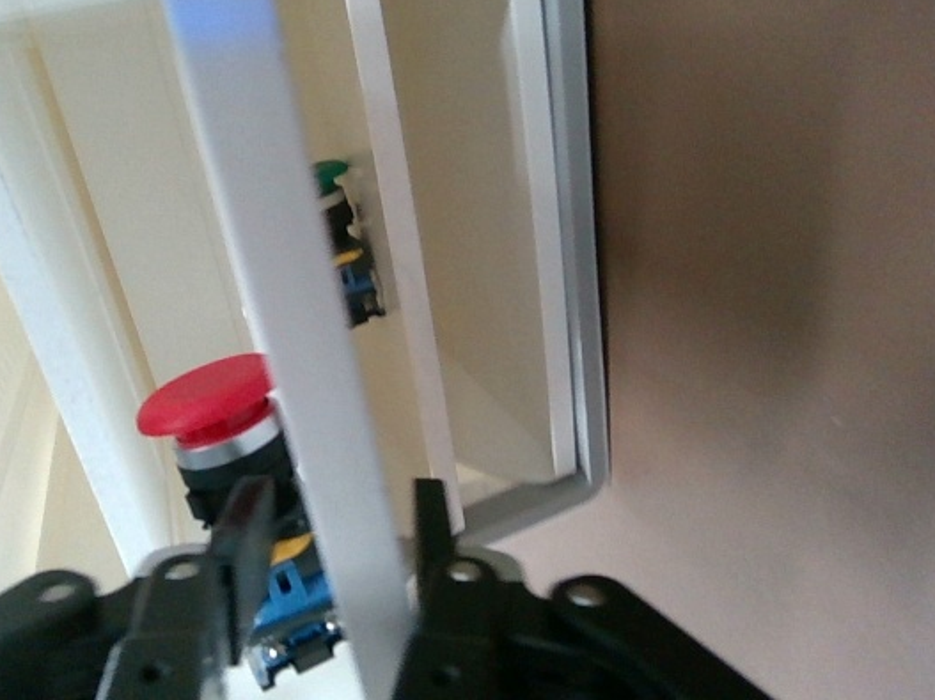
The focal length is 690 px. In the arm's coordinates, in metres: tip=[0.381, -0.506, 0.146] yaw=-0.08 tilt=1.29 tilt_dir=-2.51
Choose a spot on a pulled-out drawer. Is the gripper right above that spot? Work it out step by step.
Pulled-out drawer: pixel (229, 133)
Going straight down, the gripper lands at: (822, 354)
Offset right in the image ≈ -0.013 m
Offset up in the image ≈ 0.105 m
Image right, in the arm's axes = (cos(yaw), sin(yaw)) = (cos(-0.08), sin(-0.08)) = (0.997, -0.080)
Image up, in the arm's axes = (-sin(yaw), cos(yaw)) = (0.080, 0.997)
Move = offset right × image right + offset up × image up = -0.013 × (0.997, -0.080) + 0.105 × (0.080, 0.997) = (-0.005, 0.106) m
New position = tip + move = (0.381, -0.506) + (-0.005, 0.106) = (0.376, -0.400) m
Distance to move = √((-0.005)² + 0.106²) = 0.106 m
Lined up (within 0.02 m)? 0.106 ≥ 0.02, so no
